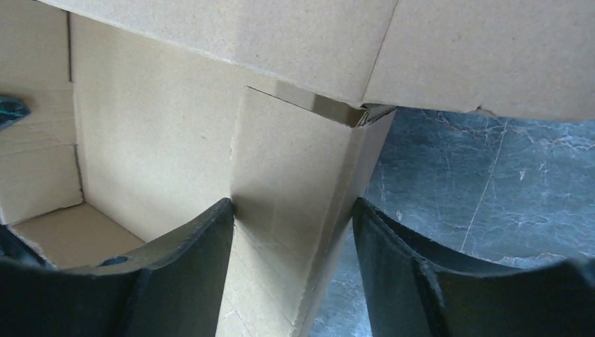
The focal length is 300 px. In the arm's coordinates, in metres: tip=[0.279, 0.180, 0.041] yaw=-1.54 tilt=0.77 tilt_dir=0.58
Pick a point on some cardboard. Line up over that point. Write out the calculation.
Cardboard: at (40, 186)
Where the gripper would land: (292, 203)
Offset right in the picture ≈ -0.246 m
Offset up in the picture ≈ -0.024 m, after correcting for the viewing angle (in raw pixels, the point is above the landing spot)
Picture right, in the arm's axes = (cos(yaw), sin(yaw)) = (cos(-1.54), sin(-1.54)) = (0.031, -1.000)
Picture up, in the arm's axes = (-sin(yaw), cos(yaw)) = (1.000, 0.031)
Move = offset right · picture right + offset up · picture up = -0.246 · (0.031, -1.000) + (-0.024) · (1.000, 0.031) = (-0.032, 0.245) m
Target = tip + move = (0.279, 0.180) + (-0.032, 0.245) = (0.247, 0.425) m
Distance to move = √((-0.032)² + 0.245²) = 0.247 m
Lined up before moving (within 0.02 m)? 0.247 ≥ 0.02, so no
